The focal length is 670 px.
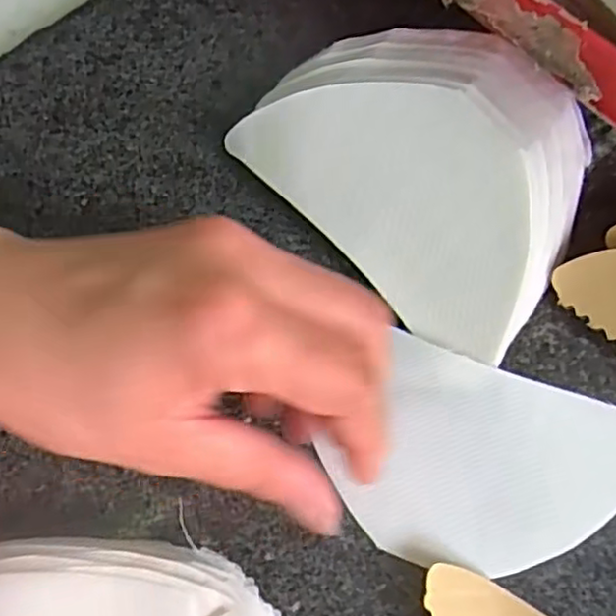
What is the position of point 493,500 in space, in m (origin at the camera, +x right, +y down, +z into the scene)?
(0.067, 0.070, 0.246)

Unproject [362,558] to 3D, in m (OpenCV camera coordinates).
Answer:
(0.020, 0.091, 0.246)

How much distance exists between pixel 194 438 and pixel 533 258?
0.146 meters

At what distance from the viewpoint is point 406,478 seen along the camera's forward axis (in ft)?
0.822

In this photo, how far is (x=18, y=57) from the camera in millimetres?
327

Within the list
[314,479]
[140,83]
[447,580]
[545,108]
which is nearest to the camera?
[314,479]

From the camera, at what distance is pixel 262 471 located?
0.672 feet

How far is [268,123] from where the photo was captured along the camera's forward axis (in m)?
0.288

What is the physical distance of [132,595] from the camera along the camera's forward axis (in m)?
0.225

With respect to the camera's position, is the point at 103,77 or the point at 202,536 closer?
the point at 202,536

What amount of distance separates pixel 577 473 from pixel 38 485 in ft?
0.657

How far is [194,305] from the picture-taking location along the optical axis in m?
0.167

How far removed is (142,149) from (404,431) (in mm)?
171

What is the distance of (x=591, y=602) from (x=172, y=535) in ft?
0.496

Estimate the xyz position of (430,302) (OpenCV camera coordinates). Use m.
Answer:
(0.048, -0.002, 0.264)

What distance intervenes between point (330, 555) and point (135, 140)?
199mm

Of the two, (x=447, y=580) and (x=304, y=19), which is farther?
(x=304, y=19)

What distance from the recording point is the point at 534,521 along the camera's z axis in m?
0.244

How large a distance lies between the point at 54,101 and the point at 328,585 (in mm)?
246

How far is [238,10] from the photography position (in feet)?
1.091

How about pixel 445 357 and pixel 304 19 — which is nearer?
pixel 445 357

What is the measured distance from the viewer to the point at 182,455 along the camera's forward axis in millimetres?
196

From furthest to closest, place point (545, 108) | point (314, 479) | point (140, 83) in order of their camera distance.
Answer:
point (140, 83) → point (545, 108) → point (314, 479)
